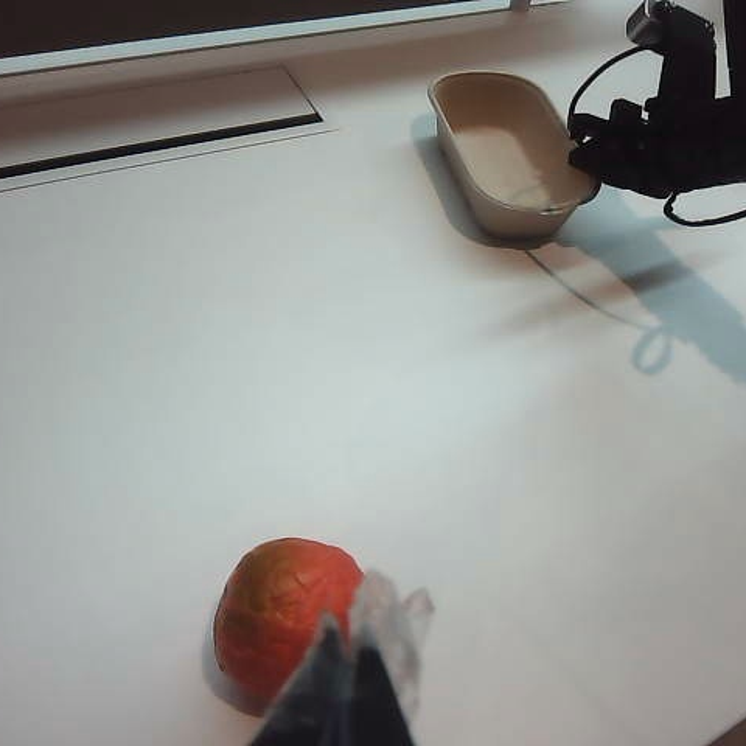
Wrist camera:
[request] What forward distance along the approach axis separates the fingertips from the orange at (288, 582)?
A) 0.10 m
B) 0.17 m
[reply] B
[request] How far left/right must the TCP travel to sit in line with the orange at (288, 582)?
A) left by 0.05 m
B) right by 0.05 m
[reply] A
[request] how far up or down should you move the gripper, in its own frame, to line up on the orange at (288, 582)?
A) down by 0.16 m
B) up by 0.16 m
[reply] A
